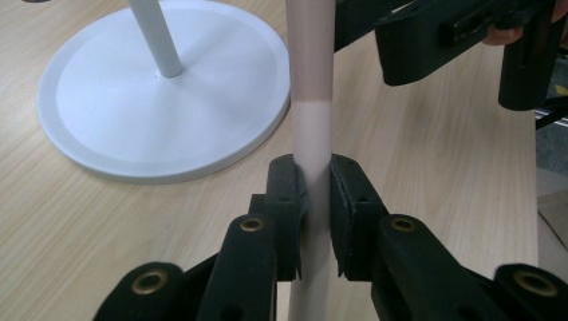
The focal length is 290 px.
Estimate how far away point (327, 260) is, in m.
0.095
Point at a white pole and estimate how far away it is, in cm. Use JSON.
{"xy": [153, 30], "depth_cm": 20.5}
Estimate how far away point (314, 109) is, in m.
0.087
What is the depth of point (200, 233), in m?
0.187
